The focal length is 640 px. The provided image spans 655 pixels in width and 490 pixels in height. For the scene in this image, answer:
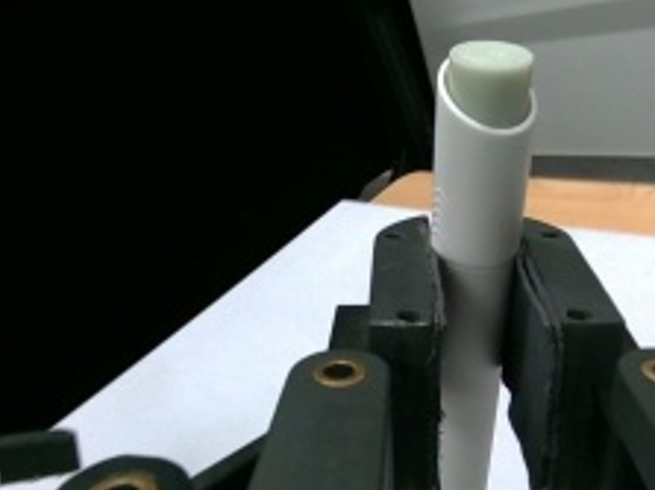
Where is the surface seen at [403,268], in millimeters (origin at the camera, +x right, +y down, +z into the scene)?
(11, 3, 90)

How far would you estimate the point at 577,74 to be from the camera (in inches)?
61.06

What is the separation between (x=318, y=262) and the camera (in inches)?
24.09

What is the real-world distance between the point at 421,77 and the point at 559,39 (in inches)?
14.41

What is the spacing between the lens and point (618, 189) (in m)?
0.526

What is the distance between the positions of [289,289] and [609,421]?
52.7 centimetres

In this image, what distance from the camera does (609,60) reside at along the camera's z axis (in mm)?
1460

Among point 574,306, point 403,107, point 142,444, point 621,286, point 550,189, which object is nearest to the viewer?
point 574,306

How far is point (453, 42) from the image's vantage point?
1.782 meters

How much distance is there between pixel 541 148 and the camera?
1.775 metres

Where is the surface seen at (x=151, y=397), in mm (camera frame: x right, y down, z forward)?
(-139, 123, 540)

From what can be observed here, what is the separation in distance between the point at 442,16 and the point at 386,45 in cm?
31.1

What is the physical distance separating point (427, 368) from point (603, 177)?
176.2 centimetres

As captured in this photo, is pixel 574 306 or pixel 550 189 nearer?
pixel 574 306

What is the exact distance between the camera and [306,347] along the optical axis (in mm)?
503

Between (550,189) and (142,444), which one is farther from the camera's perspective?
(550,189)

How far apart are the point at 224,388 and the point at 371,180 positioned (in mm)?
1372

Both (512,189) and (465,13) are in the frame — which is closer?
(512,189)

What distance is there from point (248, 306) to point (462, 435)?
493 millimetres

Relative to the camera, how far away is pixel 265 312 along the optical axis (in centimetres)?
57.8

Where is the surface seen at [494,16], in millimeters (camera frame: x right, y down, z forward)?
(444, -608, 1633)

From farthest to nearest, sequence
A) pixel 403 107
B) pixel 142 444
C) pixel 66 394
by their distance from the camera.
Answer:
pixel 403 107
pixel 66 394
pixel 142 444

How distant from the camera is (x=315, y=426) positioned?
63 millimetres
